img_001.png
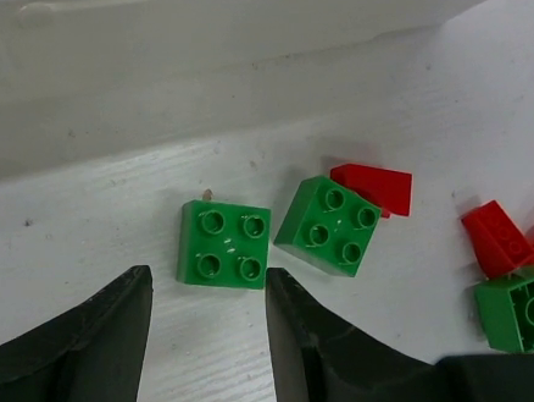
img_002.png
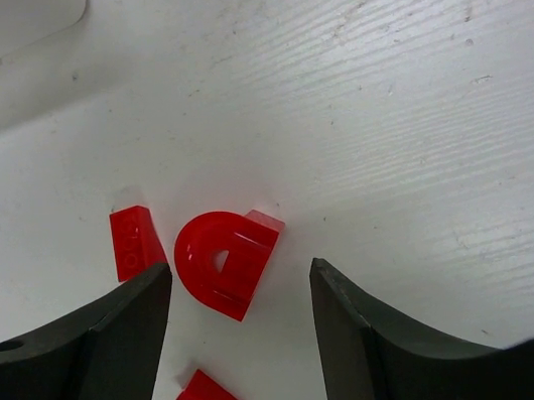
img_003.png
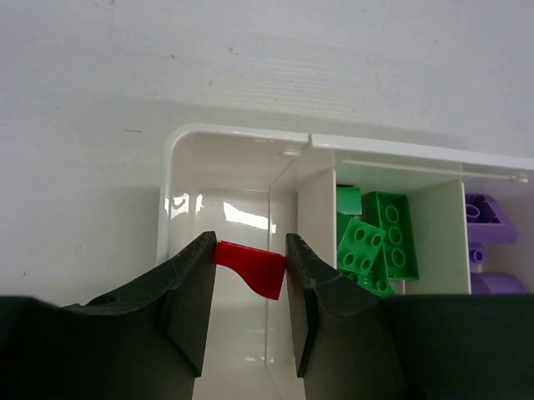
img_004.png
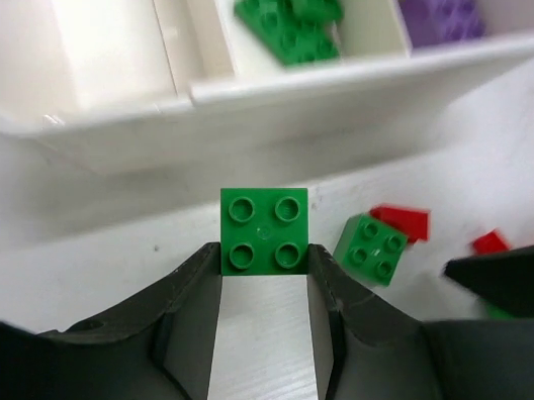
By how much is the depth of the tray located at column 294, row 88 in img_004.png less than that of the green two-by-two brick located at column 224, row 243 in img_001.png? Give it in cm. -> 2.8 centimeters
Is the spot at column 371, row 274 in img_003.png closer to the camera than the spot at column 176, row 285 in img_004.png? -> no
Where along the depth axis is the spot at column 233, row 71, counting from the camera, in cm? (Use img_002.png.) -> approx. 17.0 centimeters
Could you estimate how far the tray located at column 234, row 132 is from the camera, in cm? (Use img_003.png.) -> approx. 14.6 centimeters
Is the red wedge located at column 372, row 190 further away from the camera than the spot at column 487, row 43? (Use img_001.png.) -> no
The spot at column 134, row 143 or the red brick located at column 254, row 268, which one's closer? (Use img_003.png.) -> the red brick located at column 254, row 268
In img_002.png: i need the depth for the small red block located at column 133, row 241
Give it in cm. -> approx. 17.5 centimeters
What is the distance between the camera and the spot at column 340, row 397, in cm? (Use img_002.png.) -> approx. 9.9 centimeters
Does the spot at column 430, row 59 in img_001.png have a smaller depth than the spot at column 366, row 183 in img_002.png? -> no
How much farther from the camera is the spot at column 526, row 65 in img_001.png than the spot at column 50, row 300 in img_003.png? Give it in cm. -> 6.3 centimeters
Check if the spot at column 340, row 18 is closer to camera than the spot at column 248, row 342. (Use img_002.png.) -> yes
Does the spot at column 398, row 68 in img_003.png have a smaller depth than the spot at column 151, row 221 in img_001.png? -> no
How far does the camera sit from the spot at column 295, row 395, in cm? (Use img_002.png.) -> approx. 18.7 centimeters
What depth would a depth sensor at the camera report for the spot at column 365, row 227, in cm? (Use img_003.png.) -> approx. 19.8 centimeters
